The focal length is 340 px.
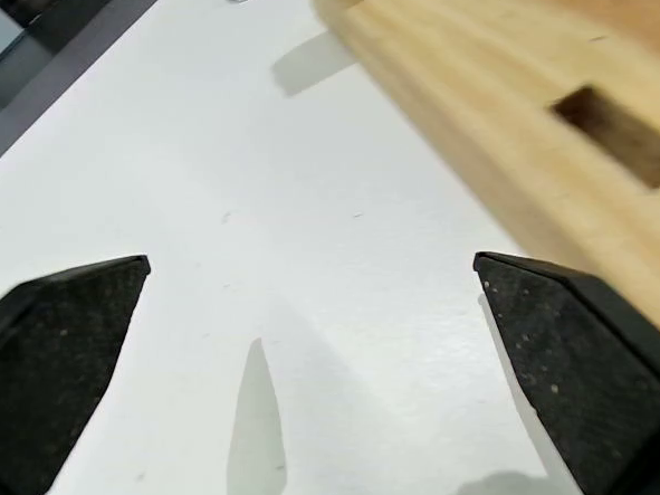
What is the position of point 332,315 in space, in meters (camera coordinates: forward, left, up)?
(0.131, -0.001, -0.027)

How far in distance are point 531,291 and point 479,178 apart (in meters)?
0.062

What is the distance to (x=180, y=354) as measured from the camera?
0.505ft

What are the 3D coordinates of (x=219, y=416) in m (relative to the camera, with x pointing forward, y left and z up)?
(0.130, 0.043, -0.065)

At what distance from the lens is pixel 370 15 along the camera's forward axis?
0.559 feet

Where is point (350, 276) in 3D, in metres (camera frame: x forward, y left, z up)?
(0.136, -0.008, -0.012)

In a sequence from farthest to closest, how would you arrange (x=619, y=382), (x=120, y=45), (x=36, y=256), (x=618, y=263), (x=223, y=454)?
(x=120, y=45), (x=36, y=256), (x=223, y=454), (x=618, y=263), (x=619, y=382)

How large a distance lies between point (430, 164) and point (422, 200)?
18 millimetres

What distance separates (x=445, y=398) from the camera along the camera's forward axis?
10.2 centimetres

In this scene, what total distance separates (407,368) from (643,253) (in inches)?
2.83

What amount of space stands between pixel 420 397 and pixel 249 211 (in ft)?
0.400

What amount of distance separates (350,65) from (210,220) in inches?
4.68

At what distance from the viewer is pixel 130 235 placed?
21.1cm

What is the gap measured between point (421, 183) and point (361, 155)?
3.7 centimetres

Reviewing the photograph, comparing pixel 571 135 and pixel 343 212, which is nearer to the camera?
pixel 571 135

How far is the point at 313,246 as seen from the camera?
0.497ft

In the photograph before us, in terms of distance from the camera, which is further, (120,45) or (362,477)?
(120,45)

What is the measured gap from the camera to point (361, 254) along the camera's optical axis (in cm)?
13.9

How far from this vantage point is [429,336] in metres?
0.112

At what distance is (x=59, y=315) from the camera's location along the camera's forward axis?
6.7cm

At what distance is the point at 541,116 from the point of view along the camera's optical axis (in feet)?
0.368

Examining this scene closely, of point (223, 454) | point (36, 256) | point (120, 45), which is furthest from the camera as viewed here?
point (120, 45)

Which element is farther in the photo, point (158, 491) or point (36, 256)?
point (36, 256)
